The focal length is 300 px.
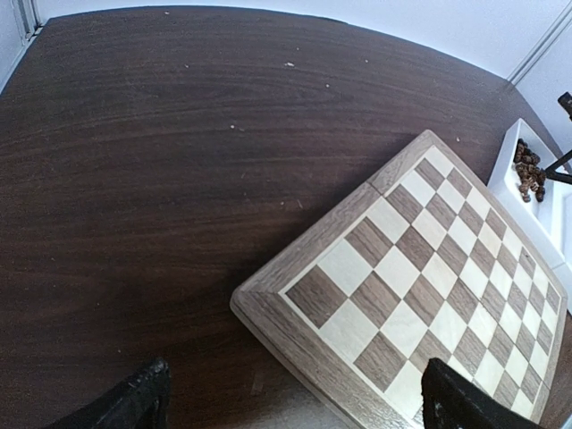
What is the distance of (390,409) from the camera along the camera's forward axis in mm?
161

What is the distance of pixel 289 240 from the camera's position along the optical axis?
22.5 cm

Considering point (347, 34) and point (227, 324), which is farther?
point (347, 34)

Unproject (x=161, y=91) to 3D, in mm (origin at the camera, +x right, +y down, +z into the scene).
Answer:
(-134, -133, 263)

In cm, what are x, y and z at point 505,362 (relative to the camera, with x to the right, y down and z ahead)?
(18.2, 11.9, 19.7)

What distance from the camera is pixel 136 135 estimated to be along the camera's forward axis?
0.760 feet

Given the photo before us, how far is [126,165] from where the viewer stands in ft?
0.708

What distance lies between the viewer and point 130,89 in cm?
25.4

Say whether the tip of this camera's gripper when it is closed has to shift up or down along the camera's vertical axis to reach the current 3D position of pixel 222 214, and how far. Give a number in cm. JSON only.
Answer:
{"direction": "up", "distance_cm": 6.0}

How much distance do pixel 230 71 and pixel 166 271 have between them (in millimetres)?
232

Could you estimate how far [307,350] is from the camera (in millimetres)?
167

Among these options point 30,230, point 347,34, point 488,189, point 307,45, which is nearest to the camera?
point 30,230

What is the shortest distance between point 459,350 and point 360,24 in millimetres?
573

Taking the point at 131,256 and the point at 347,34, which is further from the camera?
the point at 347,34

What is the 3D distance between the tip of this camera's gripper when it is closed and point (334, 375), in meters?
0.084

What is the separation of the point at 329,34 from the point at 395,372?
47.0 centimetres

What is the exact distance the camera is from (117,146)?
0.222m

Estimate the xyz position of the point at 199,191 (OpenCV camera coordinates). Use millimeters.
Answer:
(-73, -25, 224)

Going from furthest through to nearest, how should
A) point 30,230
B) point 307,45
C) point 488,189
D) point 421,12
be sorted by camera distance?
point 421,12
point 307,45
point 488,189
point 30,230

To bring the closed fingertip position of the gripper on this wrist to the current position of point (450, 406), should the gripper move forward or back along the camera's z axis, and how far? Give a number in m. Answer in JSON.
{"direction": "back", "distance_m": 0.022}

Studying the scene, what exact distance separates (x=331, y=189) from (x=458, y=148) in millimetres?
229

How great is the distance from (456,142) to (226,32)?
1.146 feet

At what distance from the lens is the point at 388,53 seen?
0.446 metres

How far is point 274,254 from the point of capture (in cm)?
21.7

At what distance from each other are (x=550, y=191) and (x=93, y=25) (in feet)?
2.402

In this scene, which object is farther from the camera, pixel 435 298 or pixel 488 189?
pixel 488 189

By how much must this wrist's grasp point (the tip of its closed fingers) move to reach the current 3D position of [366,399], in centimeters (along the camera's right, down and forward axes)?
(4.4, 5.6, 6.8)
